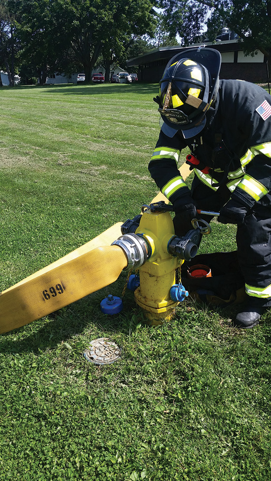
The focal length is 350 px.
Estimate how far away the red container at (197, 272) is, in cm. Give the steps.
Endpoints: (186, 273), (211, 270)
Real size ≈ 23.8 cm
Size in the image = √((211 - 186)² + (273 - 270)²) = 25 px
Distance = focal length × real size / size in the image = 350 × 23.8 / 25 = 333.2 cm
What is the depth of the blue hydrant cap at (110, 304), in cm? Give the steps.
Endpoints: (100, 304), (122, 304)
Real size ≈ 18.8 cm
Size in the image = 122 - 100 = 22 px
Distance = focal length × real size / size in the image = 350 × 18.8 / 22 = 299.1 cm
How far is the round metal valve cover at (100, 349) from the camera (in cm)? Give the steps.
Endpoints: (83, 352), (121, 352)
Real size ≈ 26.9 cm
Size in the image = 121 - 83 = 38 px
Distance = focal length × real size / size in the image = 350 × 26.9 / 38 = 247.8 cm
